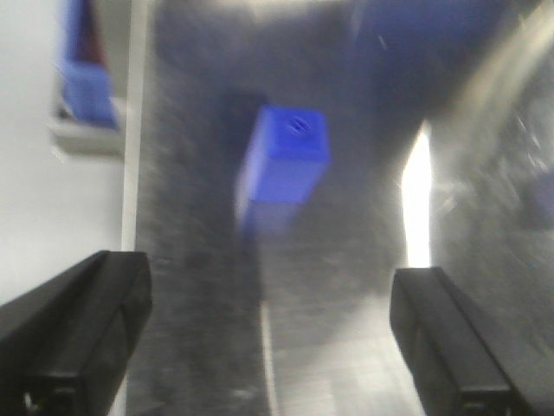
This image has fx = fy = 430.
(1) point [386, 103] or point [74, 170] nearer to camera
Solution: It's point [386, 103].
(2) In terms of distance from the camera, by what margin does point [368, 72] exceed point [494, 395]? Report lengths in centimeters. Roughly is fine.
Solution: 36 cm more distance.
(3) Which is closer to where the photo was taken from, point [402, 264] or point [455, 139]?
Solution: Point [402, 264], I think.
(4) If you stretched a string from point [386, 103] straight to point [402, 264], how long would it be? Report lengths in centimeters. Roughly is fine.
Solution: Estimated: 16 cm.
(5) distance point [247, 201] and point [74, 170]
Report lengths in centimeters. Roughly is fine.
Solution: Roughly 84 cm.
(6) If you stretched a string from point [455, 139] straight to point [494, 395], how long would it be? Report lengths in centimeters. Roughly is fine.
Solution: 38 cm
